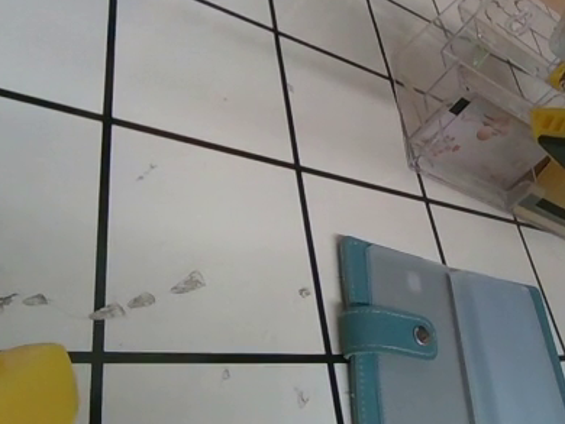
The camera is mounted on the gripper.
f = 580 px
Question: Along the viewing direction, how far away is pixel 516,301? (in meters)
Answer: 0.333 meters

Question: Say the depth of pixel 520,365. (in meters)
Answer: 0.309 meters

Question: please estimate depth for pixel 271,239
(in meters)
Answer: 0.270 meters

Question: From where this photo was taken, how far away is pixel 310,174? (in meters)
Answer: 0.305 meters

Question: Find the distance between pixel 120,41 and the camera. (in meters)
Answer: 0.274 meters

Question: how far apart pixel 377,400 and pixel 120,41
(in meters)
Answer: 0.201 meters

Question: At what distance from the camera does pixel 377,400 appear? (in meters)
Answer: 0.252 meters

